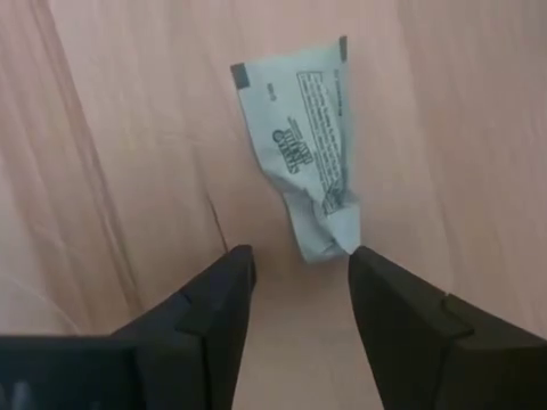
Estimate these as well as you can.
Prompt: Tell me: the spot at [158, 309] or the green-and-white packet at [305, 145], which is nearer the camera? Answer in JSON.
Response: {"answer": "spot at [158, 309]"}

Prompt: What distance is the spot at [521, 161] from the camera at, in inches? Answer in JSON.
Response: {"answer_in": 4.4}

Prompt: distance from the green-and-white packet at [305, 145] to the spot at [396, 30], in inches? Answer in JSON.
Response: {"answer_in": 1.6}

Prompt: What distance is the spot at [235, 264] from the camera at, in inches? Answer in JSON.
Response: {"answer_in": 3.4}

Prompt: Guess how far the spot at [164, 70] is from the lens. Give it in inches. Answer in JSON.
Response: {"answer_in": 3.7}

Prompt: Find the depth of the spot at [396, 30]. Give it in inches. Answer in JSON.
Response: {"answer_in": 4.0}

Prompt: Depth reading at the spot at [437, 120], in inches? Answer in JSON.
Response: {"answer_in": 4.2}

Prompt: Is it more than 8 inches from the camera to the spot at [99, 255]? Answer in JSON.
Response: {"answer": false}

